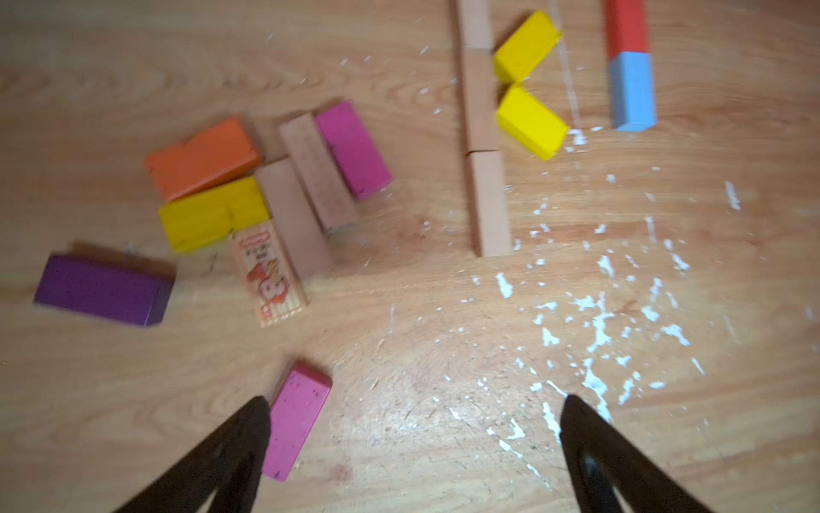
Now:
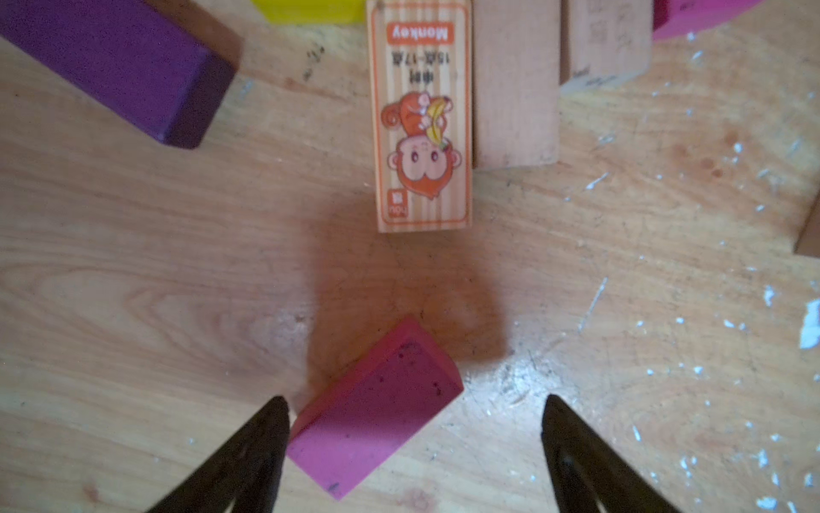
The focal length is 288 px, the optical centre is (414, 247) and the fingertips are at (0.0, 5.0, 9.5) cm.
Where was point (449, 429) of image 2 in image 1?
[342, 419]
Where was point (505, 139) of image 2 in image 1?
[307, 266]
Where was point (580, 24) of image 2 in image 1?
[322, 211]
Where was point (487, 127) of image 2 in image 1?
[298, 264]
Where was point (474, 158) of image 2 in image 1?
[297, 278]
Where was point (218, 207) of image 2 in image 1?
[178, 347]
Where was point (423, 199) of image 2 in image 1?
[278, 304]
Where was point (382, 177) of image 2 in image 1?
[255, 303]
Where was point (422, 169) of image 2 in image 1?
[273, 292]
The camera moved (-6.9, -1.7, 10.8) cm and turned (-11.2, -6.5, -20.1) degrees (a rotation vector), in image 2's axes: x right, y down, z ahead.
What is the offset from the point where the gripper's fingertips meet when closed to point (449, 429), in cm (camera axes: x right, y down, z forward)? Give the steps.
Match in image 1: (342, 419)
Lens distortion: small
Without the rotation = (342, 419) rotated by (11.2, 6.5, 20.1) degrees = (340, 322)
Disparity in x = 340 - 449 = -109 px
Pixels from centre = 340 - 414 = -74 px
Depth = (focal length × move right - pixels from centre × move ahead) / disparity = (288 × (-6.9) - (-74) × 10.8) / (-109) = (-1987.2 - (-799.2)) / (-109) = -1188 / (-109) = 10.9 cm
Right of the camera ≈ 1.3 cm
Down from the camera ≈ 6.5 cm
Offset = (right, down, depth) - fingertips = (1.3, 6.5, 10.9) - (0.0, 5.0, 9.5) = (1.3, 1.5, 1.4) cm
If I closed now, would that point be between the fingertips? no
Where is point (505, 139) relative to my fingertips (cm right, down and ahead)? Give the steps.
Match in image 1: (307, 266)
Lens distortion: small
Without the rotation = (307, 266) rotated by (11.2, 6.5, 20.1) degrees = (350, 179)
Disparity in x = 350 - 505 = -155 px
Pixels from centre = 350 - 414 = -64 px
Depth = (focal length × move right - pixels from centre × move ahead) / disparity = (288 × (-6.9) - (-64) × 10.8) / (-155) = (-1987.2 - (-691.2)) / (-155) = -1296 / (-155) = 8.4 cm
Right of the camera ≈ 2.6 cm
Down from the camera ≈ -3.0 cm
Offset = (right, down, depth) - fingertips = (2.6, -3.0, 8.4) - (0.0, 5.0, 9.5) = (2.6, -8.0, -1.1) cm
If I closed now, would that point be between the fingertips? no
